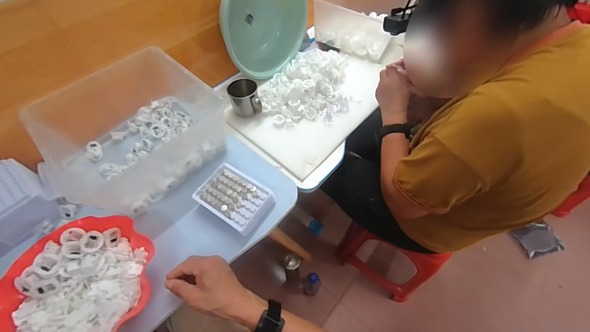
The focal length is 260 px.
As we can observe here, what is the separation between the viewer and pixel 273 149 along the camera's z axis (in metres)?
0.674

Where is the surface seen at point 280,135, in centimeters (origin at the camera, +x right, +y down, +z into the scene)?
(-4.0, -8.3, 69.7)

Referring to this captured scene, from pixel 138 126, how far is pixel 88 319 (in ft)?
1.382

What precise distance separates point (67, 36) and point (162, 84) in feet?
0.693

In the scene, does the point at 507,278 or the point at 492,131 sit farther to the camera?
the point at 507,278

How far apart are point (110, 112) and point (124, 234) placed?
340mm

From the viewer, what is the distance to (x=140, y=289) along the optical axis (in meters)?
0.406

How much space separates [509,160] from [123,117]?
80.6 centimetres

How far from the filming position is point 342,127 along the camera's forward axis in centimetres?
70.9

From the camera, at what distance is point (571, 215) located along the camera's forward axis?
3.875ft

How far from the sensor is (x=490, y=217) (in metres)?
0.488

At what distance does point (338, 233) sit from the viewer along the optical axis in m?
1.180

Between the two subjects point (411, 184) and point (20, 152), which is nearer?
point (411, 184)

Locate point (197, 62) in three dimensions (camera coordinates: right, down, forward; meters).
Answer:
(-0.312, -0.331, 0.822)

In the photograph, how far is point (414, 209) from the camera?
1.671ft

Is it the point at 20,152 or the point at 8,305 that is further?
the point at 20,152

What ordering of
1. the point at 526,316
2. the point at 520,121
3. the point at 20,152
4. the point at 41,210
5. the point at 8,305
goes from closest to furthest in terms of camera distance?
the point at 520,121, the point at 8,305, the point at 41,210, the point at 20,152, the point at 526,316

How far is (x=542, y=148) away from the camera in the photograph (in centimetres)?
35.5

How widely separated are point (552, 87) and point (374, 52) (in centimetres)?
57.9

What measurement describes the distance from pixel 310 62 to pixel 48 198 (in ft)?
2.220

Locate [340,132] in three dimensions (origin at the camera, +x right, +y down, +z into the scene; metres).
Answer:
(0.126, -0.091, 0.700)

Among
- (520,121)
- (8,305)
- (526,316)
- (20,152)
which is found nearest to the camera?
(520,121)

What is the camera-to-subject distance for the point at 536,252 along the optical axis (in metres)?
1.151
